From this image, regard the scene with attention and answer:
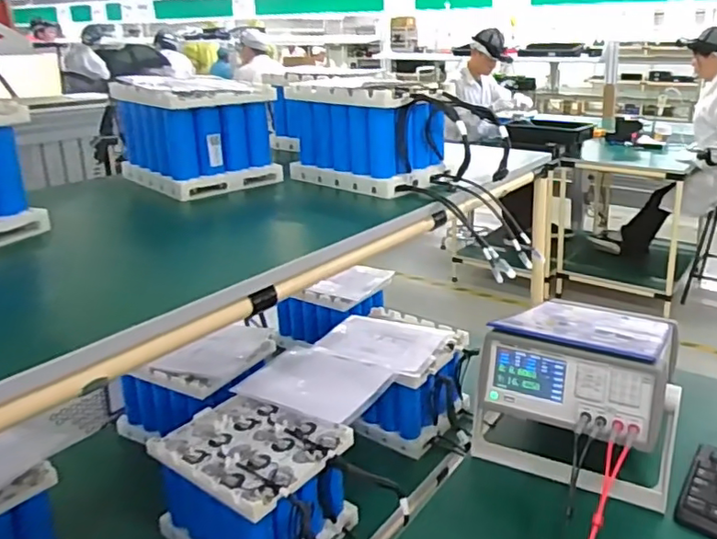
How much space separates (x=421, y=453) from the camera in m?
1.093

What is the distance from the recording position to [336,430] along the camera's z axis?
92.0 cm

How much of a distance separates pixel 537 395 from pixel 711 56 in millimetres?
2335

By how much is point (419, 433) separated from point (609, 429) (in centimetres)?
44.0

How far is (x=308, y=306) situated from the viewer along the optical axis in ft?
4.548

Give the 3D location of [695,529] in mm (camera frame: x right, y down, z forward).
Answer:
(409, 314, 689)

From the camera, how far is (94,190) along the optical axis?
1.550 meters

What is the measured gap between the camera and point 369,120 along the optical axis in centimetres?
89.8

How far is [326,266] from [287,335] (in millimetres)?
760

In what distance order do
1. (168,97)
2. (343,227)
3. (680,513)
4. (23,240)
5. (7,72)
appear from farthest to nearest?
(7,72) → (343,227) → (168,97) → (23,240) → (680,513)

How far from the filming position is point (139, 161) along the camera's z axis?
1033mm

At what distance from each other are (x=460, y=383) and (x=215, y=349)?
1.492 ft

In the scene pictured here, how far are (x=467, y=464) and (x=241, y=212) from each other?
20.68 inches

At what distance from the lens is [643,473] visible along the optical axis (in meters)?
0.738

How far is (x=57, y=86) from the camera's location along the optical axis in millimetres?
2510

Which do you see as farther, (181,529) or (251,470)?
(181,529)

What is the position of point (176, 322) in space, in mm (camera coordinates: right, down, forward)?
(-162, 45, 600)

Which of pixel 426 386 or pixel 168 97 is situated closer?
pixel 168 97

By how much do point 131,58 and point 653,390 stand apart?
1.984 metres

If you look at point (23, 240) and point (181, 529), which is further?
point (181, 529)

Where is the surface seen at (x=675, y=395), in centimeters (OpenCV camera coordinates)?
(39.8, 16.0, 69.9)

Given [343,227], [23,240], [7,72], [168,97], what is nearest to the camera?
[23,240]

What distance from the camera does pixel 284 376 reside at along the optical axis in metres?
1.049
